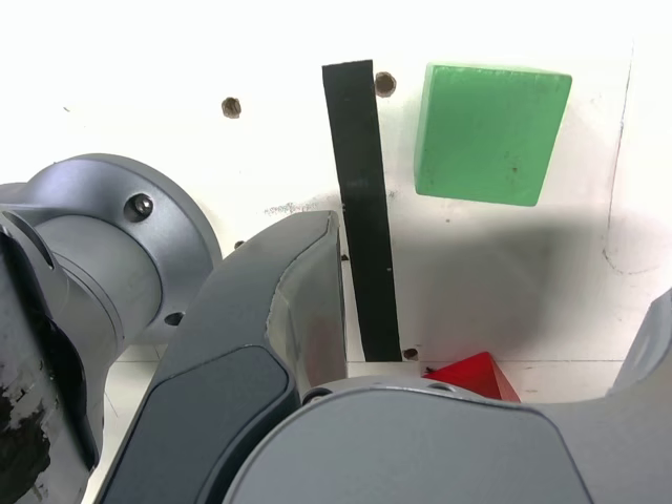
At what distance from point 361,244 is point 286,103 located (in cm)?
7.1

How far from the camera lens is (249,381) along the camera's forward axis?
0.07m

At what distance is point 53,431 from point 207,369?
98 mm

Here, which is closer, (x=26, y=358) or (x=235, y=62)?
(x=26, y=358)

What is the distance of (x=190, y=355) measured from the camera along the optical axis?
7.5 centimetres

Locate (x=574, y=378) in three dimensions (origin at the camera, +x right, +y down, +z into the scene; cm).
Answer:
(12.6, 6.5, 21.1)

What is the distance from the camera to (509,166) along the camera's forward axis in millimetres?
128

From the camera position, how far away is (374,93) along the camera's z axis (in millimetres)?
162

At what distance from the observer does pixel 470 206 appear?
17.7 cm

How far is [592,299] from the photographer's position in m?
0.19

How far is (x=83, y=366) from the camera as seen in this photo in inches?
5.54

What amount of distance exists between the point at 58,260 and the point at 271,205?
87 mm

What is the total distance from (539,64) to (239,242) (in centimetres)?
14.7

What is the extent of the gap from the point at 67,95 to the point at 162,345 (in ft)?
0.46

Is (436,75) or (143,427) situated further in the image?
(436,75)

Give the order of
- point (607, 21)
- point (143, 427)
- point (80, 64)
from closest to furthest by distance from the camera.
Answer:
1. point (143, 427)
2. point (607, 21)
3. point (80, 64)

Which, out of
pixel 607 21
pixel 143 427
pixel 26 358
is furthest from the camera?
pixel 607 21

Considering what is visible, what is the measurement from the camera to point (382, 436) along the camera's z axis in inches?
2.18

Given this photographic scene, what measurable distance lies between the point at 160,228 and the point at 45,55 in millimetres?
86

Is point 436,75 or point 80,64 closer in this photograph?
point 436,75

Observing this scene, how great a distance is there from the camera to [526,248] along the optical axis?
182 mm

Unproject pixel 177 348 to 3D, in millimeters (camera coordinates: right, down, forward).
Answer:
(-29, 18, 77)

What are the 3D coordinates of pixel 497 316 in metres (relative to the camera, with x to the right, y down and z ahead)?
(0.081, 0.031, 0.200)
